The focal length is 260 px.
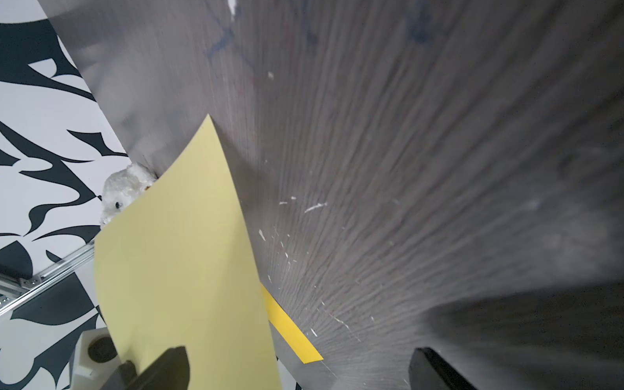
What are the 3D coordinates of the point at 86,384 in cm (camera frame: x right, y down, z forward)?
(-17.0, 13.3, 18.5)

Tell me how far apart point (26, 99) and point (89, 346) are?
51.5 cm

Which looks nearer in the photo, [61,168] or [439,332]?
[439,332]

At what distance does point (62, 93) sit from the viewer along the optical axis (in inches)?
19.66

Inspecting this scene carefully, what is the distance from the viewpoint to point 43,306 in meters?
0.69

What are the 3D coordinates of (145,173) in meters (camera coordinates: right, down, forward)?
(-0.291, -0.035, 0.451)

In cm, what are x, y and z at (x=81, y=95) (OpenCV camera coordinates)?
(-46.1, -18.6, 52.2)

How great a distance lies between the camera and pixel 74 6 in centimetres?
24.3

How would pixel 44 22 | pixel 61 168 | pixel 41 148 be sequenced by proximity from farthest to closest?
pixel 61 168 > pixel 41 148 > pixel 44 22

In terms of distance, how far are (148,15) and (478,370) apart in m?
0.20

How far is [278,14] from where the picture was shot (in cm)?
7.3

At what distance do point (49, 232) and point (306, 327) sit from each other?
30.87 inches

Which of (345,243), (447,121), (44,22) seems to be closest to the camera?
(447,121)

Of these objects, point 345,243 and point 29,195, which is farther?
point 29,195

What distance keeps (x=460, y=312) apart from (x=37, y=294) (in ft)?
3.42

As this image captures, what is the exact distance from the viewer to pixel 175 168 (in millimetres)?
166

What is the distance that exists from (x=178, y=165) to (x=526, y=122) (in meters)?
0.17

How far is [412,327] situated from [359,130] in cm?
7.9

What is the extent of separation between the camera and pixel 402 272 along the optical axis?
0.09 m

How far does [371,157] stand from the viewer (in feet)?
0.24

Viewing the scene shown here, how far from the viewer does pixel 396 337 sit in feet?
0.40

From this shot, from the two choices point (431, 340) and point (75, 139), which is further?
point (75, 139)

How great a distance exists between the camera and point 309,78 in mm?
76
